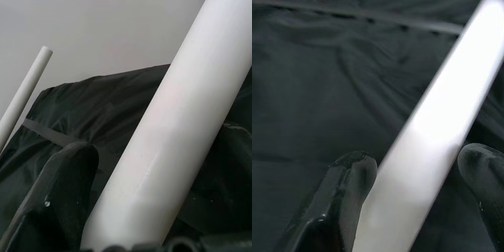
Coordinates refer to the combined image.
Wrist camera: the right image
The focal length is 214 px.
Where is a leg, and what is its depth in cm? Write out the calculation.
Pixel: (438, 120)
Opposite edges: (412, 112), (464, 137)
Apparent size = sqrt((464 - 412)^2 + (137 - 112)^2) = 58 px
Physical size: about 3.3 cm
Distance from the camera = focal length * physical size / apparent size = 214 * 3.3 / 58 = 12.2 cm
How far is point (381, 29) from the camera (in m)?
0.20
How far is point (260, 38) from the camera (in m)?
0.22
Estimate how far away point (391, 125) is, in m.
0.15
